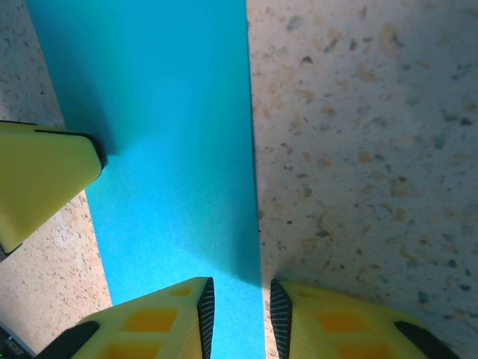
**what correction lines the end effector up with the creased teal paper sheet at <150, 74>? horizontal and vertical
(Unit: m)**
0.030 m to the left and 0.062 m up

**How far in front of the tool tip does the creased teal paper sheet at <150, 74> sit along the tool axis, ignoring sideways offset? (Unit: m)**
0.029 m

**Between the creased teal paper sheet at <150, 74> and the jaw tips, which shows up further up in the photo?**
the creased teal paper sheet at <150, 74>

